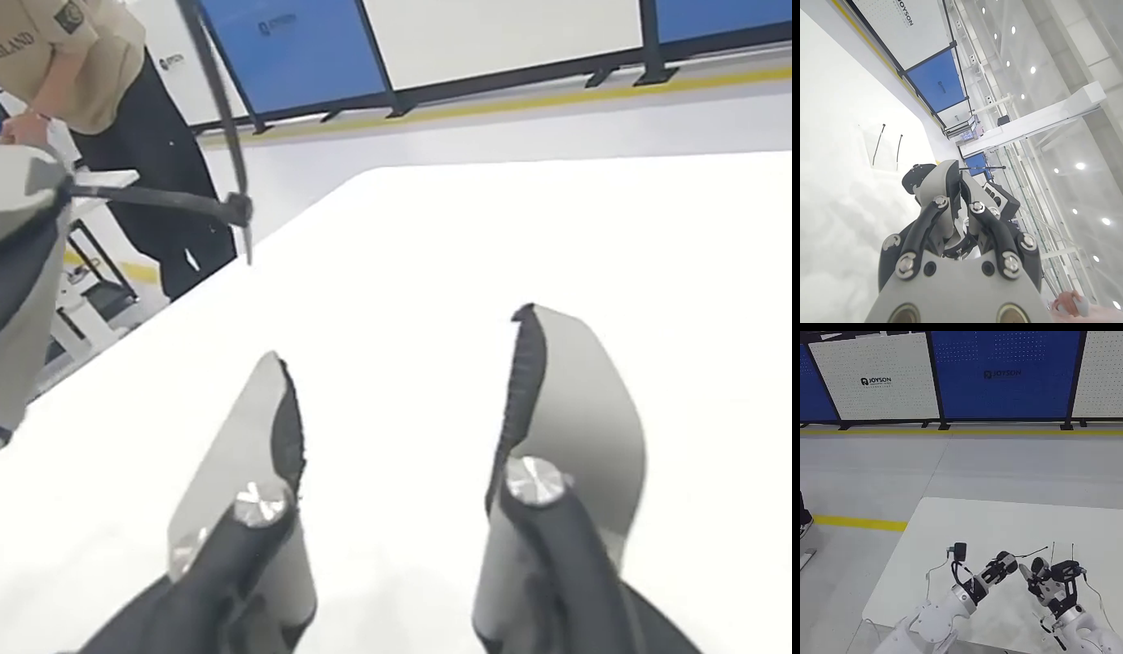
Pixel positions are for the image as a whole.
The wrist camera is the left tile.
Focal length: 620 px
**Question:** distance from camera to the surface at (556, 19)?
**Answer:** 2.410 m.

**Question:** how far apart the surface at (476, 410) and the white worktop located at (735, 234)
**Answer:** About 0.197 m, straight-line.

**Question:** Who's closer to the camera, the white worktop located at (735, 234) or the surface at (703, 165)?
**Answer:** The closer one is the white worktop located at (735, 234).

